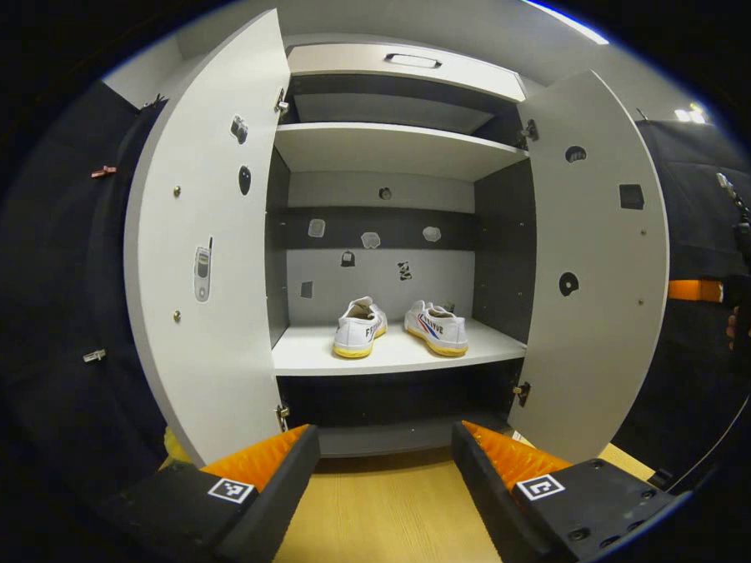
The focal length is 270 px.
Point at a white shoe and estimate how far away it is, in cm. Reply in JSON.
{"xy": [361, 323], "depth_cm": 44.2}
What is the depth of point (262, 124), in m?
0.243
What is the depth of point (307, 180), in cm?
56.0
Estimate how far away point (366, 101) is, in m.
0.410
